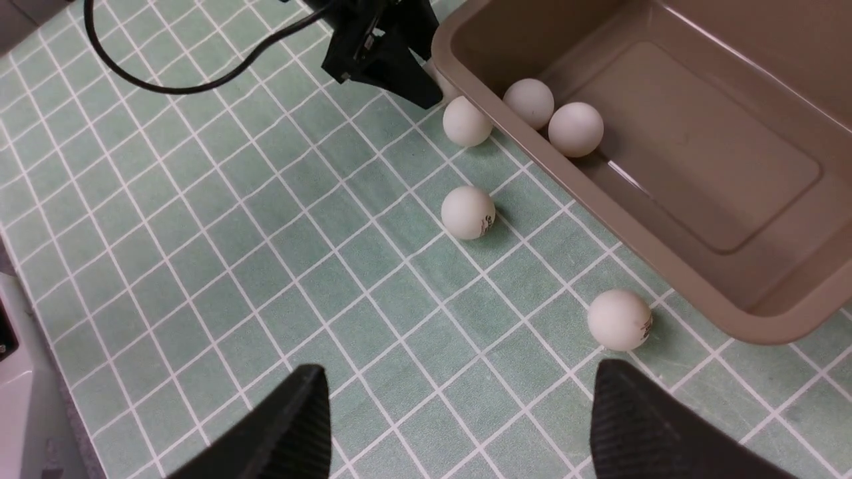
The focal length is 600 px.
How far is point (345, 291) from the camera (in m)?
0.47
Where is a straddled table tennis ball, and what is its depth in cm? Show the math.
Position in the image: (620, 311)
Opposite edges: (588, 320), (651, 320)
Size in the image = 651 - 588 = 63 px
Physical size ≈ 3.9 cm
Distance = focal length * physical size / size in the image = 600 * 3.9 / 63 = 37.1 cm
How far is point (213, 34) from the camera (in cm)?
60.8
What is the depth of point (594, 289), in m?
0.43
